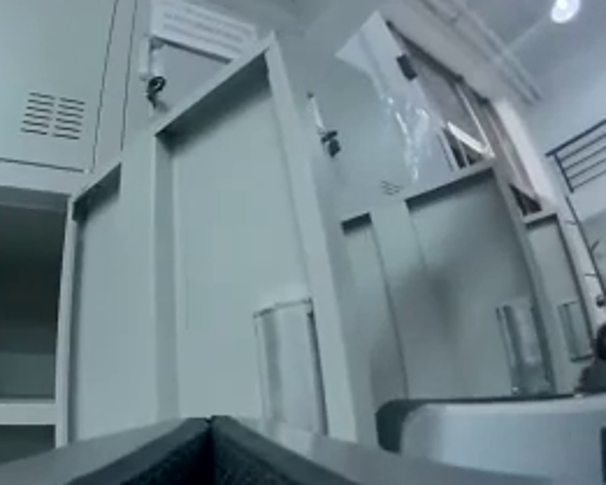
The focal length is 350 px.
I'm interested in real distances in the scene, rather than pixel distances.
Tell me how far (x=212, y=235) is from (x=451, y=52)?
5602 mm

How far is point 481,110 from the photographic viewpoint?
510.1 centimetres

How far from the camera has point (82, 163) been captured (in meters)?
0.318

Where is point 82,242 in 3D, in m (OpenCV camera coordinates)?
(-0.205, -0.001, 0.285)

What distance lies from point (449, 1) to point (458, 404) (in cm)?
534.7

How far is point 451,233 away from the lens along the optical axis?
397 millimetres

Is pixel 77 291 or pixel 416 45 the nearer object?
pixel 77 291

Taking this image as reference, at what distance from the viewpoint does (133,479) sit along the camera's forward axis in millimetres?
64

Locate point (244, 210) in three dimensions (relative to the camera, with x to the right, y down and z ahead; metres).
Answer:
(-0.032, -0.018, 0.194)

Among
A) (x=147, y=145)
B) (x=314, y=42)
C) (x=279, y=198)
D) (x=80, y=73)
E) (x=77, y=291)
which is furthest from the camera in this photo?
(x=314, y=42)

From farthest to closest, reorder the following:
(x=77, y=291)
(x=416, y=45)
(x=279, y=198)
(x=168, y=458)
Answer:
(x=416, y=45)
(x=77, y=291)
(x=279, y=198)
(x=168, y=458)

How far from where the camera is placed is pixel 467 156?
3.341 metres

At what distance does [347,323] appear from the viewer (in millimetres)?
149

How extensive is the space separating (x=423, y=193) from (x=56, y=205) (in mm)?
409

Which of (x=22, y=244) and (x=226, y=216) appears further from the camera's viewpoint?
(x=22, y=244)

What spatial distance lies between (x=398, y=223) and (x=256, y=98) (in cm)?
26.3

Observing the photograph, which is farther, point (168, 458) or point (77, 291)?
point (77, 291)

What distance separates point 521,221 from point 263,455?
37.4cm

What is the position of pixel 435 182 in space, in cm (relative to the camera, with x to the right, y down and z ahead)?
(15.5, -6.9, 41.2)

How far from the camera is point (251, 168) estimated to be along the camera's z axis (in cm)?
19.5

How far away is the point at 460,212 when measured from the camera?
396 mm

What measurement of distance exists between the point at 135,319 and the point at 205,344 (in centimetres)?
5.7

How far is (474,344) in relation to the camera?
13.97 inches
